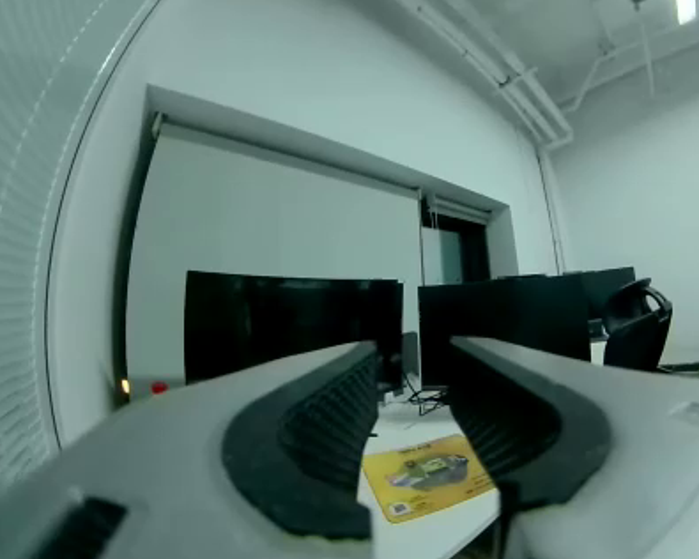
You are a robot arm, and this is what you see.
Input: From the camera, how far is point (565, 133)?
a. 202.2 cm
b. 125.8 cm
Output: a
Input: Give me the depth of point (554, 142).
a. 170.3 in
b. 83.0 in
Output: b
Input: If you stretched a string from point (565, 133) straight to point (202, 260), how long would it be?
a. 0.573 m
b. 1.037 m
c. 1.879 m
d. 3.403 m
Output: d
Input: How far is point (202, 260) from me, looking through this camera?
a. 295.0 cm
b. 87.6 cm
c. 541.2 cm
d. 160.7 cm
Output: b
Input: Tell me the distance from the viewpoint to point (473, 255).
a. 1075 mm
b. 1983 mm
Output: b
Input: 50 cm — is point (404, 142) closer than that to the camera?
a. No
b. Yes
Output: a
